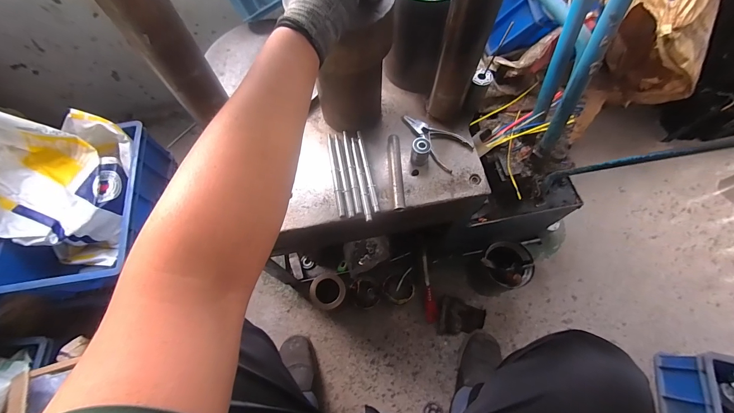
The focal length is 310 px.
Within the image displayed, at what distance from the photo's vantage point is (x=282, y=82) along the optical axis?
0.928 ft

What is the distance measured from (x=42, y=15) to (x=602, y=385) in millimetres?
1426

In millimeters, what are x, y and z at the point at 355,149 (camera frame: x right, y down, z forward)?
(-21, -102, 560)

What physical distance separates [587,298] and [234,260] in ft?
3.271

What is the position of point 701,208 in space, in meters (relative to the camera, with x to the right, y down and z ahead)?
(1.066, 0.006, 0.996)

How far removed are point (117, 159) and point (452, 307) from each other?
3.114 ft

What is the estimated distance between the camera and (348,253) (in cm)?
85.5

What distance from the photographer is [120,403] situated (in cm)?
17.6

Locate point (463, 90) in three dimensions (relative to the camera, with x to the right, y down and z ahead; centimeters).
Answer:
(16.5, -19.9, 53.5)

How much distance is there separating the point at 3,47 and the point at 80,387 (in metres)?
1.228

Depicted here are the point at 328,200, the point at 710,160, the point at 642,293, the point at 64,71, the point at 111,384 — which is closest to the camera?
the point at 111,384

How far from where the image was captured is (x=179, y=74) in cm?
40.3

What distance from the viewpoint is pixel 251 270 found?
26.0 centimetres

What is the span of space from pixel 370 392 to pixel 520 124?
734 millimetres

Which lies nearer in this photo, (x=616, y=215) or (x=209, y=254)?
(x=209, y=254)

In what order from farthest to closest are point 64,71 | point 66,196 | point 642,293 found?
1. point 64,71
2. point 642,293
3. point 66,196

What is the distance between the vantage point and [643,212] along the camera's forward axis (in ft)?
3.219

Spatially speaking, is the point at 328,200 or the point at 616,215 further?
the point at 616,215

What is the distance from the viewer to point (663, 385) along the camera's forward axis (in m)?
0.783

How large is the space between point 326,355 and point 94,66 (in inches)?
43.86

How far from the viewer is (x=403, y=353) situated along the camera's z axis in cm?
83.9

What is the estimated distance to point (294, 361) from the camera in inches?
31.38
